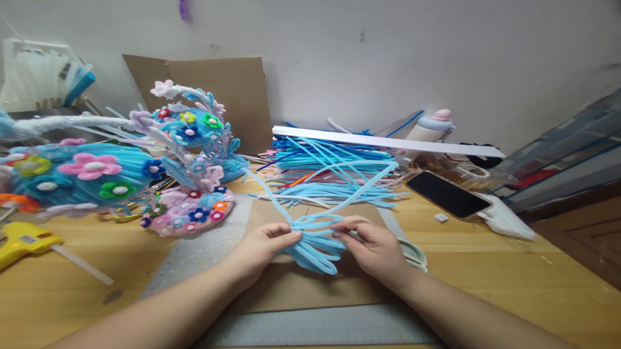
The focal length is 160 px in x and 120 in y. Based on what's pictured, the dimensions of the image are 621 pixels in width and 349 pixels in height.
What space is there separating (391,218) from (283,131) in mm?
405

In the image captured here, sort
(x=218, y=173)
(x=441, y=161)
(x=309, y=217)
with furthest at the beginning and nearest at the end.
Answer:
1. (x=441, y=161)
2. (x=218, y=173)
3. (x=309, y=217)

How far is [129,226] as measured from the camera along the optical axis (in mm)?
281

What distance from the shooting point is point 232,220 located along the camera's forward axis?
31.8cm

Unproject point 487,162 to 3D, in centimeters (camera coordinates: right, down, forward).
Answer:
(49.2, -4.3, 49.9)

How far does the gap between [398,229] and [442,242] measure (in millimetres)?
87

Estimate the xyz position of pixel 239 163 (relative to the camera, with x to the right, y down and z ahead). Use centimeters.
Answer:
(-20.4, -4.1, 43.2)

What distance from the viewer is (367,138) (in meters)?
0.495

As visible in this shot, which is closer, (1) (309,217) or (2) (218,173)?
(1) (309,217)

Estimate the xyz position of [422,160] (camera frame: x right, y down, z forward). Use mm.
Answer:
(400, -67, 618)

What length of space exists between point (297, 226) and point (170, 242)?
24.5cm

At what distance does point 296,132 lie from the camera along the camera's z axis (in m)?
0.466

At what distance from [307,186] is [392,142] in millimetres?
307

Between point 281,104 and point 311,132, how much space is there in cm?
13.5

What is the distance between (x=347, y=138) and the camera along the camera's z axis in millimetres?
482

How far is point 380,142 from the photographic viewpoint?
486 millimetres

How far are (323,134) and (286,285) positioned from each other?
1.527ft

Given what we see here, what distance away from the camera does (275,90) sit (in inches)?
16.60

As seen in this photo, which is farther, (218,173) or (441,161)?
(441,161)

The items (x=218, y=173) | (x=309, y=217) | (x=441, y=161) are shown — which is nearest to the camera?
(x=309, y=217)

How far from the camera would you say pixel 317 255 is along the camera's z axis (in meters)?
0.233

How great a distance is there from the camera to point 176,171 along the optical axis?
0.290 m
